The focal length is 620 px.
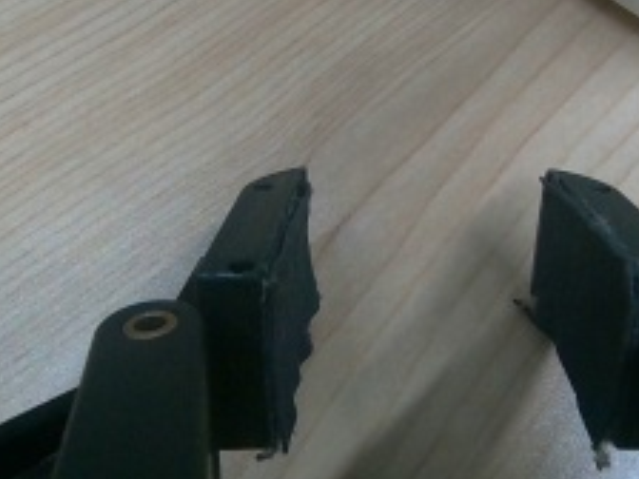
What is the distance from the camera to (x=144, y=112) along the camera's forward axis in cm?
12.6

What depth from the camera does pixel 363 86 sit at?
124 millimetres

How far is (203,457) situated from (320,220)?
65 millimetres

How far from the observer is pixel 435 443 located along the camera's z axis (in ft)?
0.329

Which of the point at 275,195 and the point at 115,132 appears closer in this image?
the point at 275,195

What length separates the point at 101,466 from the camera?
5.3 cm

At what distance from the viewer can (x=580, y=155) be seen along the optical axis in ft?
0.380

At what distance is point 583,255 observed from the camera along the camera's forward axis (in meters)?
0.077

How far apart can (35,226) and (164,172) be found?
0.025m

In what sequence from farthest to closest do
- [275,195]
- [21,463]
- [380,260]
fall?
[380,260] > [275,195] > [21,463]

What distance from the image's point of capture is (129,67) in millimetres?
130

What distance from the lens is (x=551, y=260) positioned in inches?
3.42

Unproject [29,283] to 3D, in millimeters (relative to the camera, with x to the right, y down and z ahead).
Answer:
(-51, 8, 115)

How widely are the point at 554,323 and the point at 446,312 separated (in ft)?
0.071

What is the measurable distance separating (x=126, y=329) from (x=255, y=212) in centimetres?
2.3

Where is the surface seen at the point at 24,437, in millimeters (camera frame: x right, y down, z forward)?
(-31, 21, 68)

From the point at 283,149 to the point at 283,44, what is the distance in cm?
2.5

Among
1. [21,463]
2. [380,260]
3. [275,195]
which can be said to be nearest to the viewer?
[21,463]

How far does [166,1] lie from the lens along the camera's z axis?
13.5 centimetres

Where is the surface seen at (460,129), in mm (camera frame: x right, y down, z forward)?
(28, -22, 119)

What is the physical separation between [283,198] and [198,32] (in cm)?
6.2

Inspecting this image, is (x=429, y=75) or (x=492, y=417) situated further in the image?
(x=429, y=75)
